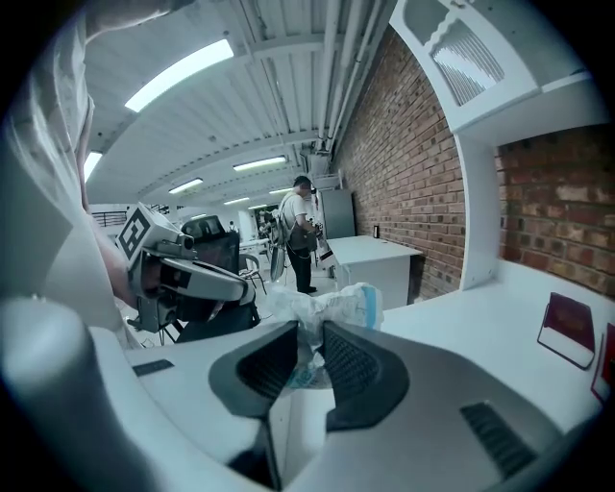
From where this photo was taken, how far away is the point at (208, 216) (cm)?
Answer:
~96.7cm
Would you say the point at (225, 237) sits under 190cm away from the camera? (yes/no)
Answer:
yes
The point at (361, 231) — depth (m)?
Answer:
~2.161m
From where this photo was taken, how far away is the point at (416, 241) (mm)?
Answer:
~955mm
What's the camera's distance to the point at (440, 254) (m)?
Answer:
~0.718m
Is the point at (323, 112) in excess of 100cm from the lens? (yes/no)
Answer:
yes
